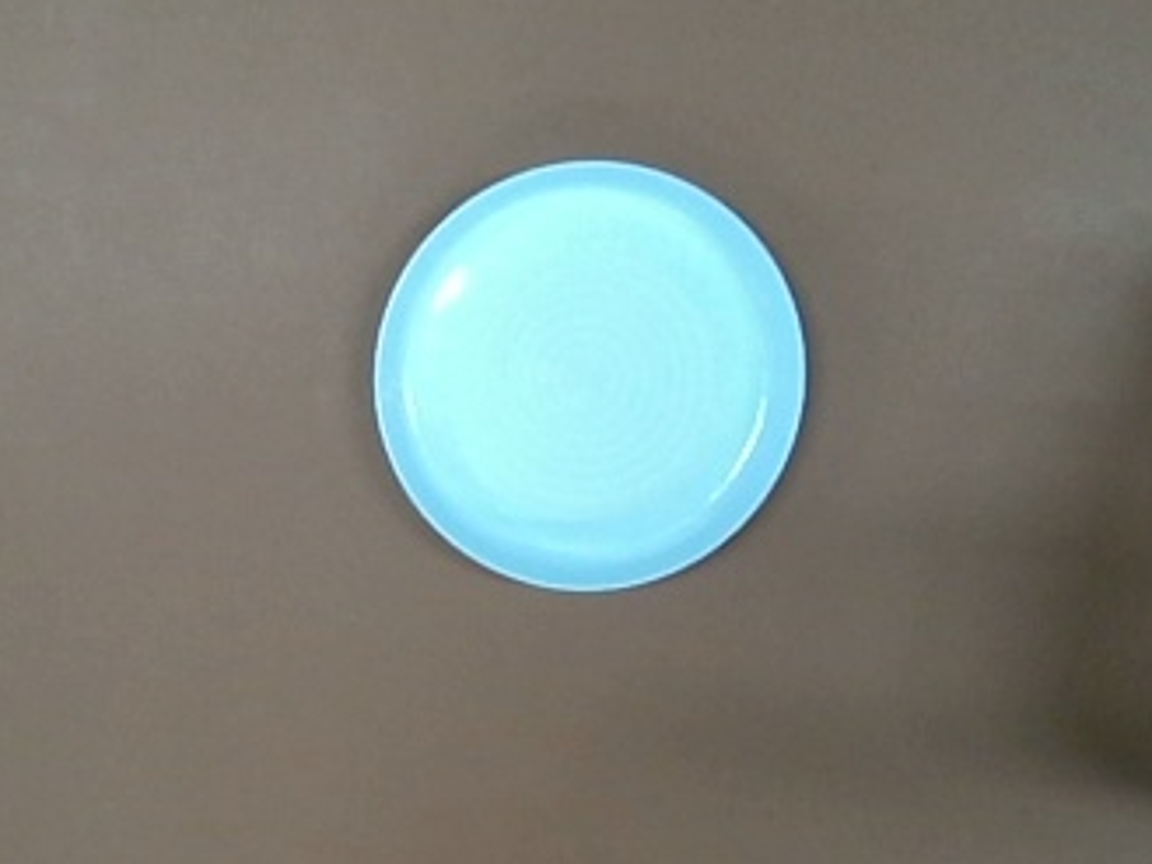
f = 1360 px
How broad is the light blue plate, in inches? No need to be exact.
about 7 in
